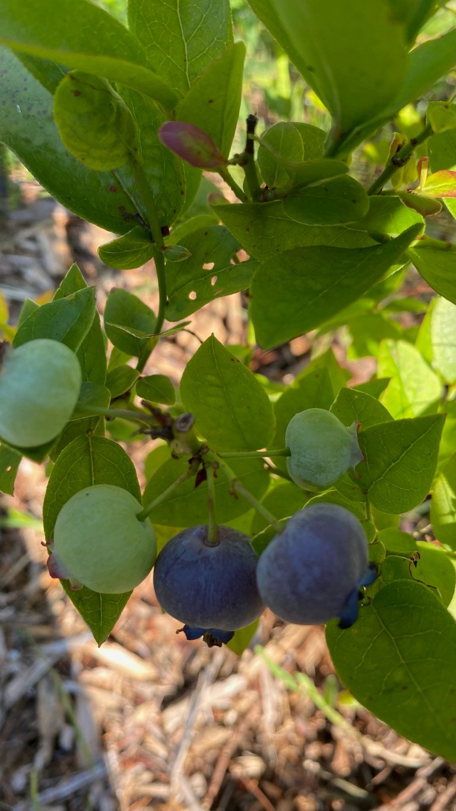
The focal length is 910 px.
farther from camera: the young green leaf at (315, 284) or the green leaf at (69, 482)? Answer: the green leaf
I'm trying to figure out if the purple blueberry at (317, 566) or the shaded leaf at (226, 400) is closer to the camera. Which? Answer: the purple blueberry
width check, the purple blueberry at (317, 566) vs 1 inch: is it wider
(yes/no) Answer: no
